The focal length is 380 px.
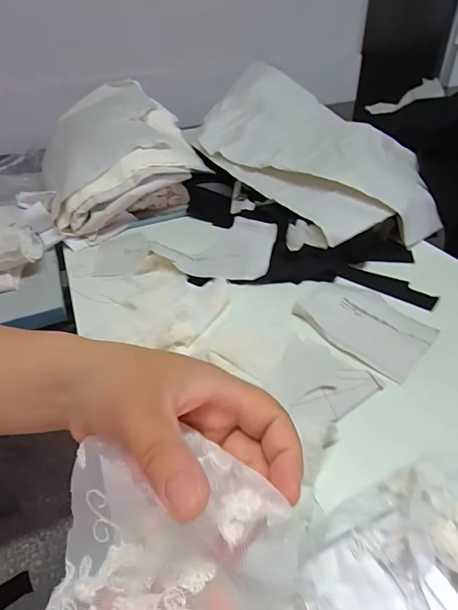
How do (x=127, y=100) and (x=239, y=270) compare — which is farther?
(x=127, y=100)

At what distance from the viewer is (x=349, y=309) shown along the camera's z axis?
47.8 centimetres

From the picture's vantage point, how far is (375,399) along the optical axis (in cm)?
37.7

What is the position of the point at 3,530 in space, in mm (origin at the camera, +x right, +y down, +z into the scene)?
(-606, 606, 1018)

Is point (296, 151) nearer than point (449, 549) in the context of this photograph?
No

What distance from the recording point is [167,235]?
658 mm

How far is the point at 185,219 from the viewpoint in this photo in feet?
2.369

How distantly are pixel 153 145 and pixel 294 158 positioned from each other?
0.249 meters

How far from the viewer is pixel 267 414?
7.38 inches

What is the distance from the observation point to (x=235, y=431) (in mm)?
196

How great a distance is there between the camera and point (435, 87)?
1.225m

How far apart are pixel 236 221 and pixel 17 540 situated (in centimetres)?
100.9

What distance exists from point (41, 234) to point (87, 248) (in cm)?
8.3

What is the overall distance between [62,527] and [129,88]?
1.104 metres

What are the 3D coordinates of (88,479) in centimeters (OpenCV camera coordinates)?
(-6.8, 8.4, 18.4)

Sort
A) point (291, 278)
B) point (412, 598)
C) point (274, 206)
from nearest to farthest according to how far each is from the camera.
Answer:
point (412, 598)
point (291, 278)
point (274, 206)

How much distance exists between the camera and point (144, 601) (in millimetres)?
146

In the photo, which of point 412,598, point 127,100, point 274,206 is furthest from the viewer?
point 127,100

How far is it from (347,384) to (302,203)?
331 millimetres

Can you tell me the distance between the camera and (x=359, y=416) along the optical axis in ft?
1.200

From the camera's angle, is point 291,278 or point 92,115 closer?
point 291,278

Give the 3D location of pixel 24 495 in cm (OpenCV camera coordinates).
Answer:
(-57.2, 53.3, 106.3)

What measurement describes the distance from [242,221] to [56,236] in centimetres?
32.2
